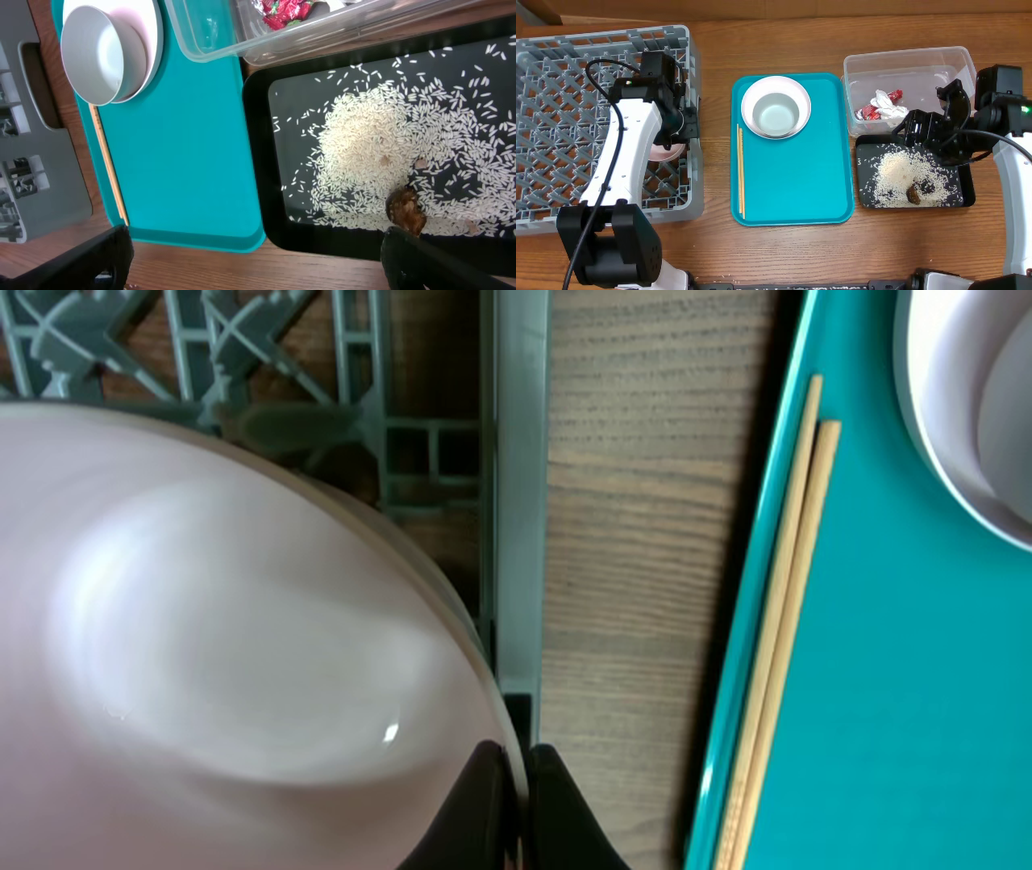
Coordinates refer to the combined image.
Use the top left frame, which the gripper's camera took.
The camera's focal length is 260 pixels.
how far forward along the gripper's axis is the black tray at (256, 145) relative to the finger tips
Roughly 187 millimeters ahead of the tips.
